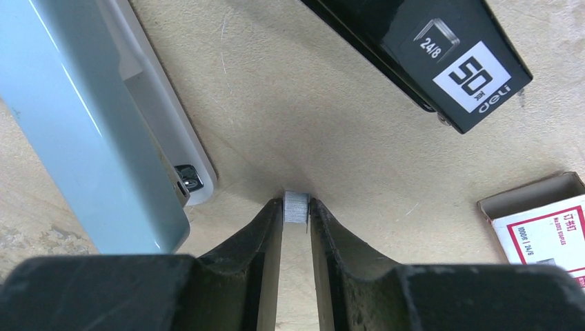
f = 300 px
Estimate the distance that separates the surface at (554, 210) and the surface at (113, 245). Measure in cm. No need to be exact. Say it as you would aloud.
=> seventeen centimetres
Camera-to-surface at (250, 314) range in cm? No need to be exact. Say it as you would aloud.
=> six centimetres
What depth would a depth sensor at the camera report for the surface at (113, 245) in cm? No need to be exact. Say it as you would aloud.
=> ten centimetres
The surface at (250, 314) from the surface at (414, 260), distance in cm? No need to be exact. Say it as you would aloud.
=> thirteen centimetres
